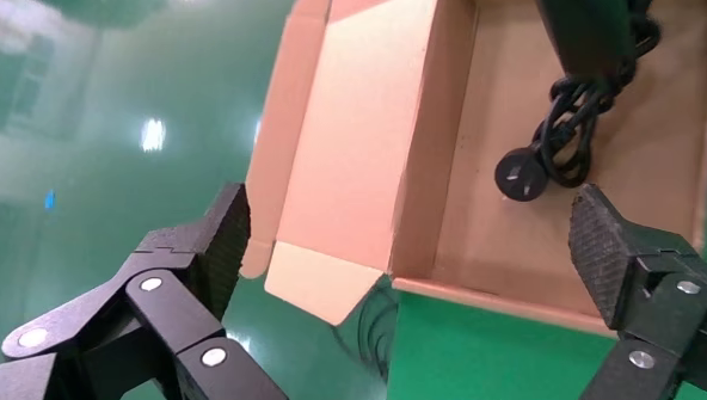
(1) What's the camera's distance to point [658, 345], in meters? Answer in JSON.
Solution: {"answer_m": 0.091}
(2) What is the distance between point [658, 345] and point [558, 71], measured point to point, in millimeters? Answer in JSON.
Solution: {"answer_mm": 322}
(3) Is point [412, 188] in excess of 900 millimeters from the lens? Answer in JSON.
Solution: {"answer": false}
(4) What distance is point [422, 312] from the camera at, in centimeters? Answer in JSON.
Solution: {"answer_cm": 40.2}
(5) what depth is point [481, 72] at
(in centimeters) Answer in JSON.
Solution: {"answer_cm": 40.7}
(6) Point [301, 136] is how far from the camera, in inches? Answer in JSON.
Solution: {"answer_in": 19.9}
